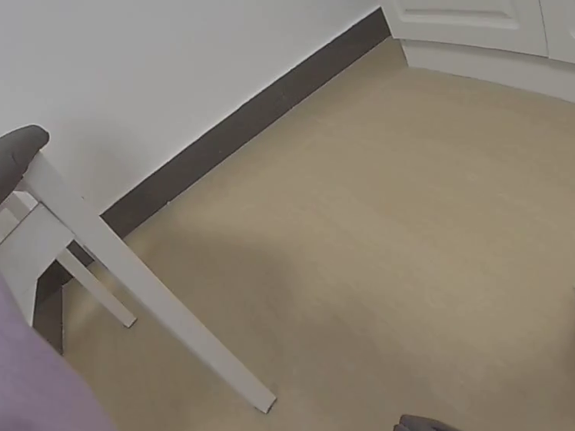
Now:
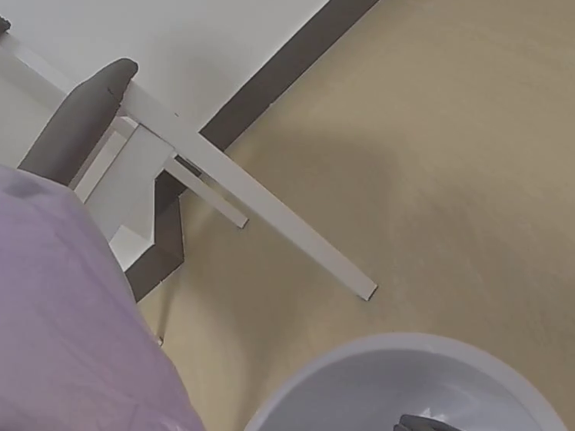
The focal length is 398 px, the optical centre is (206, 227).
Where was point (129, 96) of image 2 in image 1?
[34, 168]
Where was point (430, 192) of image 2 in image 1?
[330, 301]
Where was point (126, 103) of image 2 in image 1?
[29, 175]
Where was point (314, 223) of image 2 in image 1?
[208, 328]
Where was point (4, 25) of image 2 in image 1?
out of view
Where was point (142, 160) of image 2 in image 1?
[35, 242]
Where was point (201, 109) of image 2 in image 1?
[100, 196]
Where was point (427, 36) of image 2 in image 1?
[329, 151]
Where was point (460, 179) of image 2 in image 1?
[360, 289]
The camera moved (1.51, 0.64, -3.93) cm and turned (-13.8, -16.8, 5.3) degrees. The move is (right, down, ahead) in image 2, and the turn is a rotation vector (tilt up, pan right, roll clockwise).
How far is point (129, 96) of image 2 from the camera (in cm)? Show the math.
Same point in image 1: (34, 168)
Lens distortion: too large to triangulate
Depth ≈ 33.2 cm
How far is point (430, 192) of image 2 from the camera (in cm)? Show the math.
Same point in image 1: (330, 301)
Lens distortion: too large to triangulate
Depth ≈ 52.8 cm
